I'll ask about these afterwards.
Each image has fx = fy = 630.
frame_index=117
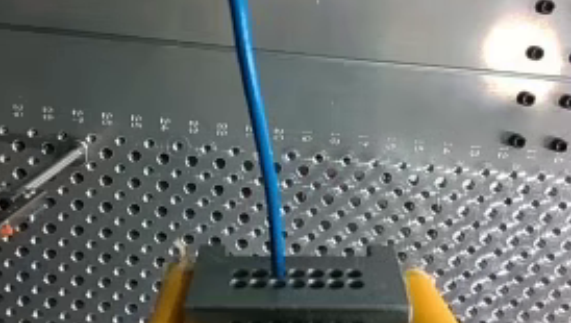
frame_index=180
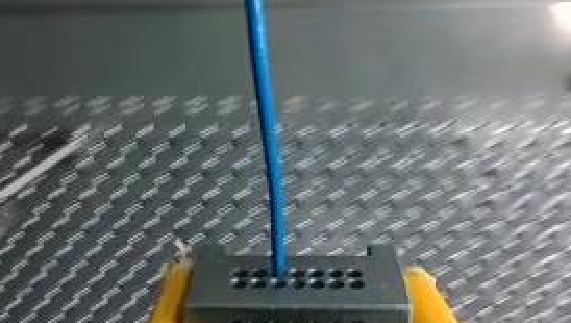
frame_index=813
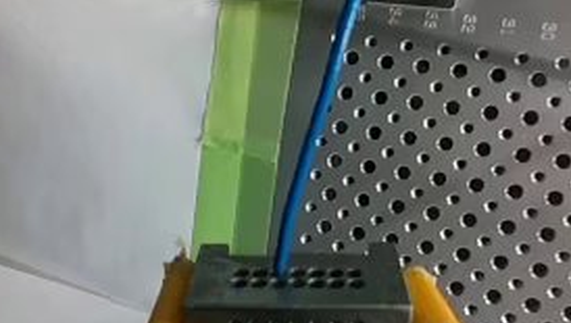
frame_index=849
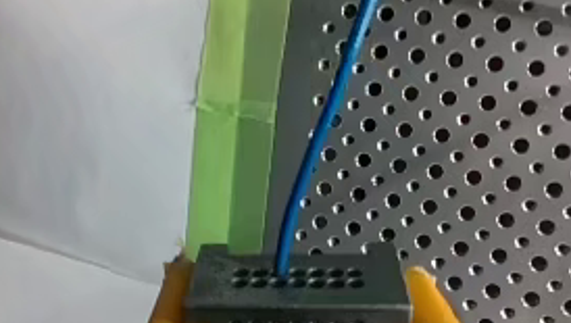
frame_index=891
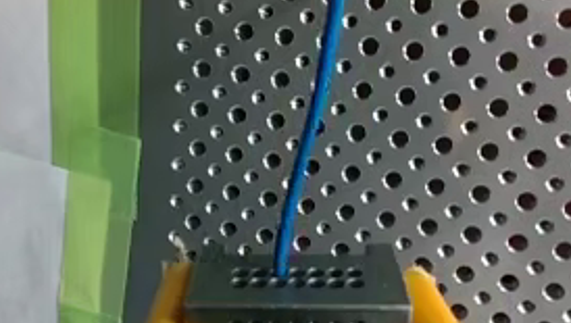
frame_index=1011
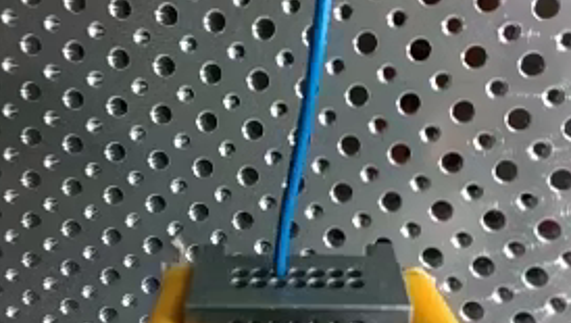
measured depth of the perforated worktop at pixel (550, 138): 23.4 cm
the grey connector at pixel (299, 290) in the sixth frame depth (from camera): 11.2 cm
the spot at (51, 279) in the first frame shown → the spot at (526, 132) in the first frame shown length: 36.4 cm
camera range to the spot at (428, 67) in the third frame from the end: 33.9 cm
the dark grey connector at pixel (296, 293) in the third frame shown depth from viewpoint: 11.5 cm
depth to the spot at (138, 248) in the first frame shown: 46.3 cm
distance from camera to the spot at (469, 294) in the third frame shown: 35.0 cm
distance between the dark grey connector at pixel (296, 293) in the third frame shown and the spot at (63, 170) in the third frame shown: 34.9 cm
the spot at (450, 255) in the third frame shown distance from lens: 35.1 cm
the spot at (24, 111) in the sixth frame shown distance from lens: 27.9 cm
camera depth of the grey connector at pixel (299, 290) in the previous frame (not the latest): 11.4 cm
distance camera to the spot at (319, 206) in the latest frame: 26.3 cm
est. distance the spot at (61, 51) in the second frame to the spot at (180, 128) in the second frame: 8.2 cm
